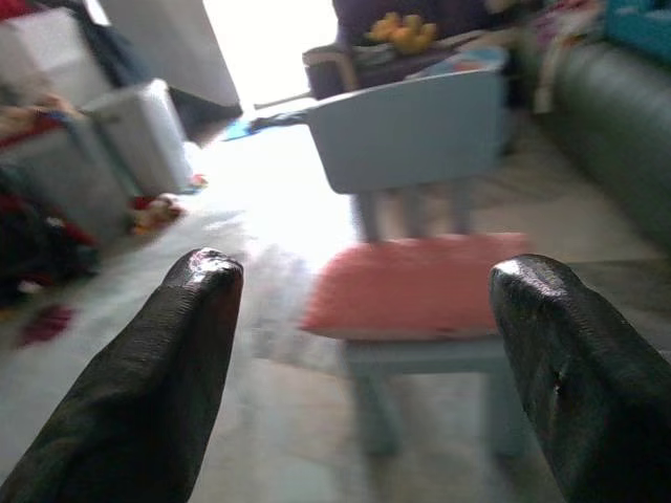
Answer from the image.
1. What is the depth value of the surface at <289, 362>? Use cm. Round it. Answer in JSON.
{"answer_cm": 114}
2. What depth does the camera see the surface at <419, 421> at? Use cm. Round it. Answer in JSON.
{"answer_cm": 91}
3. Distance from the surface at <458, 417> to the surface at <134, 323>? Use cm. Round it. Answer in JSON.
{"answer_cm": 94}
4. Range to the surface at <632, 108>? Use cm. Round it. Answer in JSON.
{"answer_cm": 101}
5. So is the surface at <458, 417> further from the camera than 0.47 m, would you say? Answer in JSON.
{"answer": true}
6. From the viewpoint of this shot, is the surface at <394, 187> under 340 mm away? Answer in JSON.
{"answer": false}
